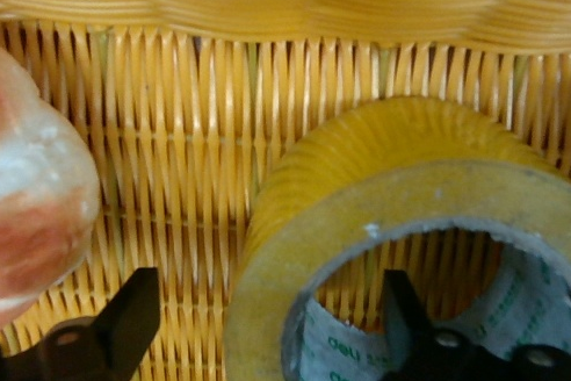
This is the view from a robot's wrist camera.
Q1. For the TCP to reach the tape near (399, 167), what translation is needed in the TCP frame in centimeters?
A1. right 3.3, then up 6.0, then back 5.9

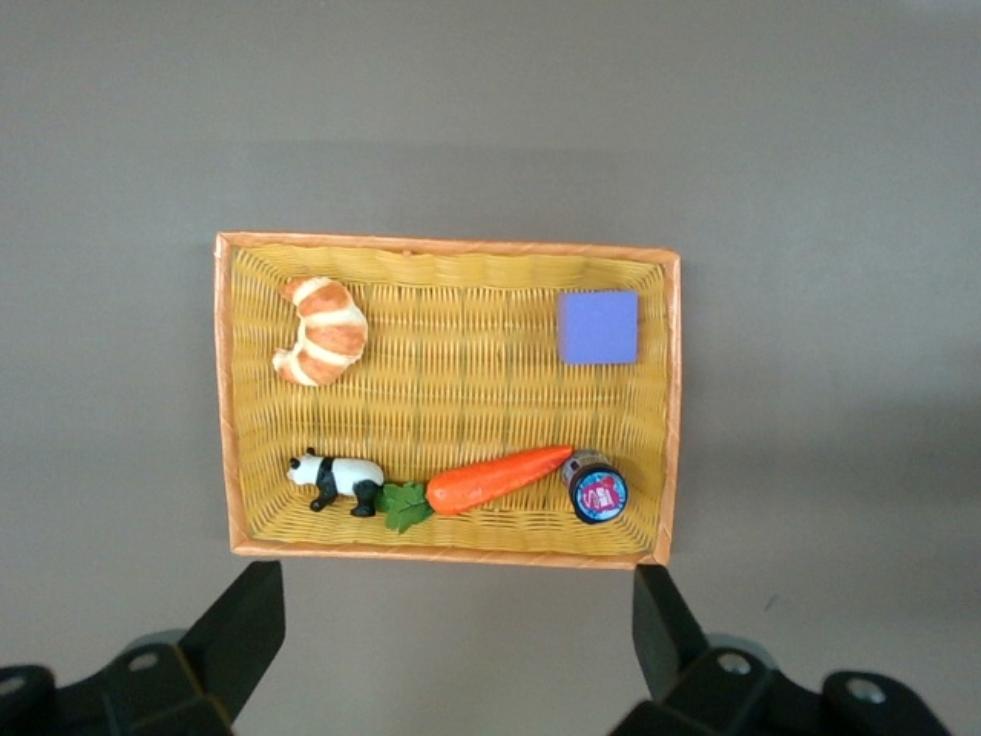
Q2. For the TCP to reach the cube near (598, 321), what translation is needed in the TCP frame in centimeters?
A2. right 9.7, then up 7.7, then forward 34.6

